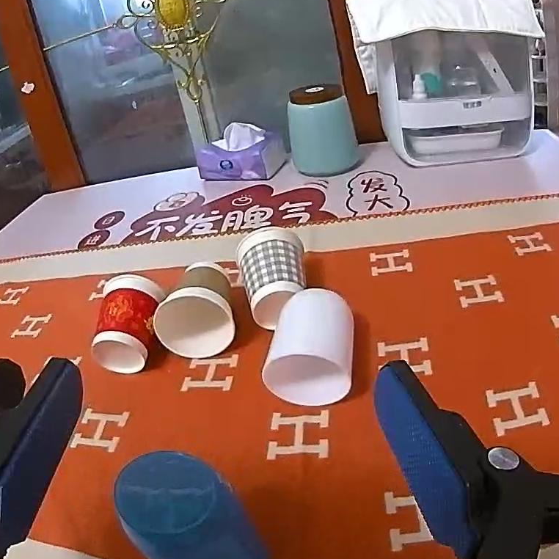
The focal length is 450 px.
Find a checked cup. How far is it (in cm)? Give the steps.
Position in the image: (271, 277)
Opposite edges: (241, 280), (305, 277)
Span in the image = sqrt((305 - 241)^2 + (280 - 277)^2) = 64 px
Physical span ≈ 6.3 cm
Distance = focal length * physical span / span in the image = 450 * 6.3 / 64 = 44.3 cm
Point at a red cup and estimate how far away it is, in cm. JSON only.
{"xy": [125, 325], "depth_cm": 41.6}
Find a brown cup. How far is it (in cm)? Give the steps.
Position in the image: (198, 314)
Opposite edges: (187, 268), (198, 358)
Span in the image = sqrt((198 - 187)^2 + (358 - 268)^2) = 91 px
Physical span ≈ 9.1 cm
Distance = focal length * physical span / span in the image = 450 * 9.1 / 91 = 45.0 cm
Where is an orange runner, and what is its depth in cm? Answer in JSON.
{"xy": [539, 358], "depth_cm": 31.6}
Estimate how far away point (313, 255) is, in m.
0.54
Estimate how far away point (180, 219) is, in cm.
71.9
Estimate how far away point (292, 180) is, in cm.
75.8
